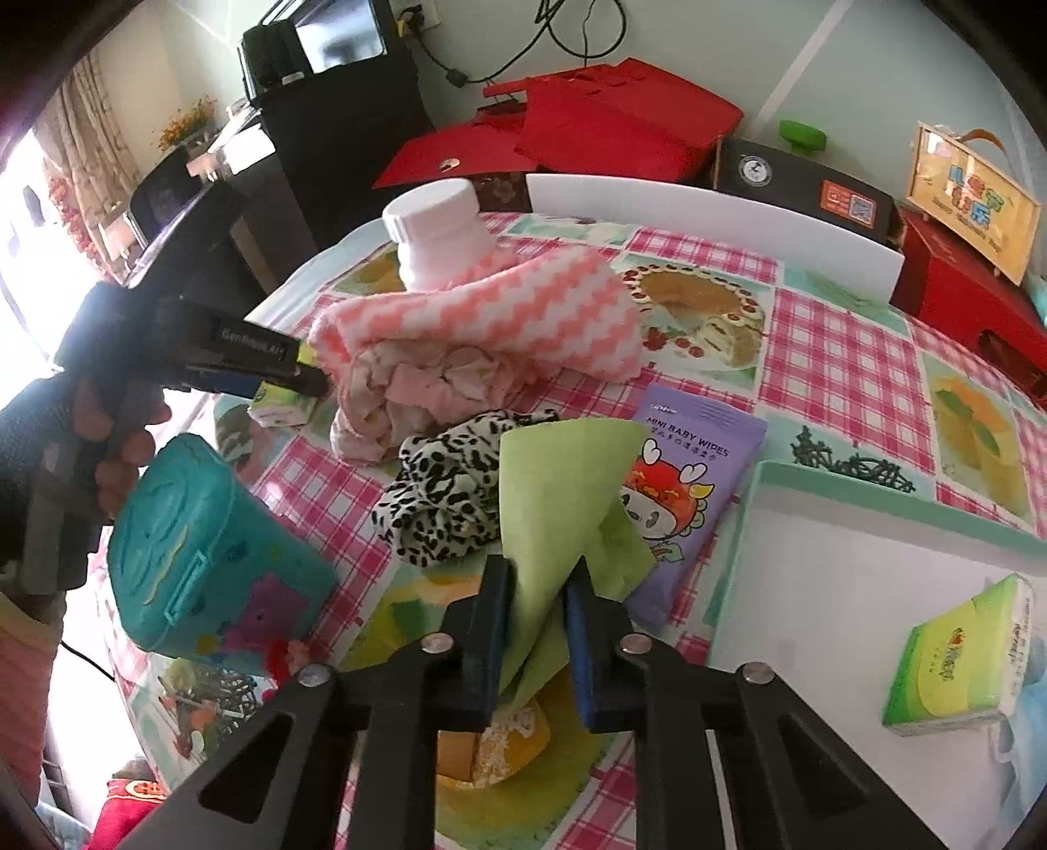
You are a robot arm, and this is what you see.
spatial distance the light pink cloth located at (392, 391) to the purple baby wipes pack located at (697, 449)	13.2 centimetres
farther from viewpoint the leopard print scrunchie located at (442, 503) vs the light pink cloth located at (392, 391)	the light pink cloth
